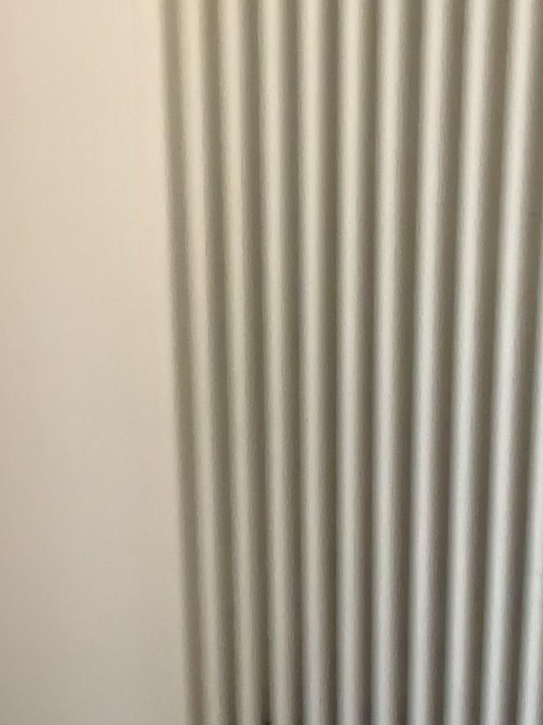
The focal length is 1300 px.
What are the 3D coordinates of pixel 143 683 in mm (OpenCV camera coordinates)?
(-188, 465, 1941)

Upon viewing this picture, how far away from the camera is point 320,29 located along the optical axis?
145cm

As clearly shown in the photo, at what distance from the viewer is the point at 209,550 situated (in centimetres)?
177

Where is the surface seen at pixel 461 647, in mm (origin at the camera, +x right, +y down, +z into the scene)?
(244, 366, 1747)

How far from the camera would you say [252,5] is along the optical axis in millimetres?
1460

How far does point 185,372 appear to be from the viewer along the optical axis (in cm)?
167

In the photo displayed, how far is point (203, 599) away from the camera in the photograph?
182 cm

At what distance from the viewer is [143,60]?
1.57 metres

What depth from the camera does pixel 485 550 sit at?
66.7 inches

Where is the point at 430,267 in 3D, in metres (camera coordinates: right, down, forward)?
(0.19, -0.11, 1.57)

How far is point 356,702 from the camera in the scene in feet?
5.92

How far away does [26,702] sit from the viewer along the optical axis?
6.54 ft

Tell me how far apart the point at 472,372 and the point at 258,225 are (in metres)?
0.32
